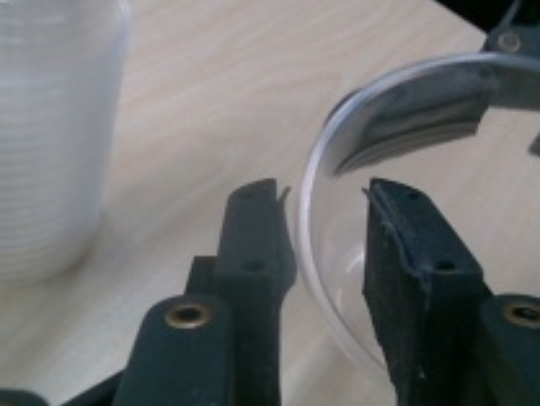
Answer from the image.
The spot at pixel (344,42) or the spot at pixel (45,254): which one is nearer the camera?
Answer: The spot at pixel (45,254)
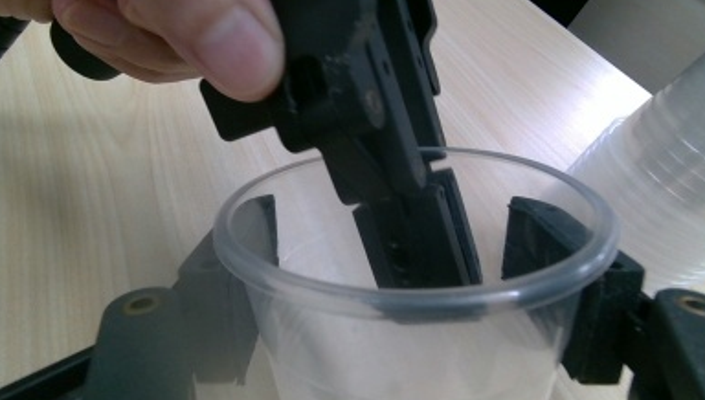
The spot at pixel (52,393) or the spot at pixel (696,239): which one is nearer the camera?
Answer: The spot at pixel (52,393)
